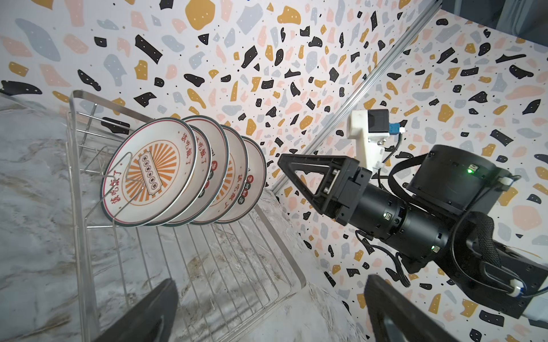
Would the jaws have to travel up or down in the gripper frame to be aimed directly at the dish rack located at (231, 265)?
down
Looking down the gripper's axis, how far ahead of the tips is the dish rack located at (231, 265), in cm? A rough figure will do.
24cm
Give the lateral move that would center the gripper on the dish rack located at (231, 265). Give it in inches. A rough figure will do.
left 3in
